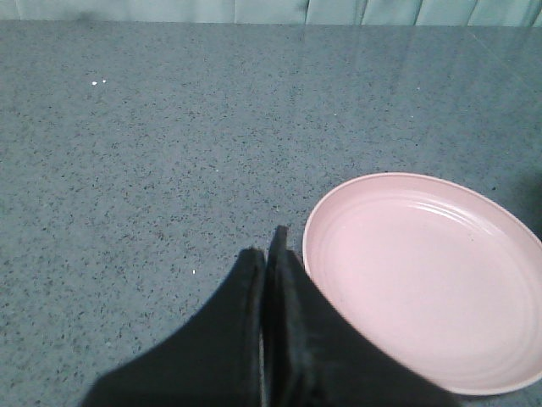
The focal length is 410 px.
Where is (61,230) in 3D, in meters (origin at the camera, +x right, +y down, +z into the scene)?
(-0.177, 0.038, 0.352)

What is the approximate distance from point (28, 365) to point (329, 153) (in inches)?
12.65

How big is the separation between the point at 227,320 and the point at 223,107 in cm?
44.4

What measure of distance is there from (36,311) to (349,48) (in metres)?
0.538

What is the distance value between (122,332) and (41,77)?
1.250ft

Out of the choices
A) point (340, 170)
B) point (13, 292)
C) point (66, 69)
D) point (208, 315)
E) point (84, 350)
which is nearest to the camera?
point (208, 315)

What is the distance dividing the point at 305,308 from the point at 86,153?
0.397 m

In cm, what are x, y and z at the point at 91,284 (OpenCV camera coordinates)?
(-13.6, 7.5, 31.7)

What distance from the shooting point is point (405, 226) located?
0.374 meters

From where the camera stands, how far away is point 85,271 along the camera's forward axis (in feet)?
1.066

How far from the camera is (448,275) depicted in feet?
1.116

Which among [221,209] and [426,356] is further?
[221,209]

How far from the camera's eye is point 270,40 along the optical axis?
646mm

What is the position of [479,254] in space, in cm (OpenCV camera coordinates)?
(17.7, 6.0, 35.6)

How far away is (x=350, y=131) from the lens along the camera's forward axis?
482 millimetres

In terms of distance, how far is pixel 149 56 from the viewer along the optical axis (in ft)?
1.914

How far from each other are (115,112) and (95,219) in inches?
6.50

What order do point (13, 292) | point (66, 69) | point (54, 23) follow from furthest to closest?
point (54, 23) → point (66, 69) → point (13, 292)

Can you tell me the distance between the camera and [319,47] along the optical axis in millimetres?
637

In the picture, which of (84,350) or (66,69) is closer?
(84,350)

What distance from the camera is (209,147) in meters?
0.447

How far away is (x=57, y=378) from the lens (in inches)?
10.47

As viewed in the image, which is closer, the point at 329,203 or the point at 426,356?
the point at 426,356
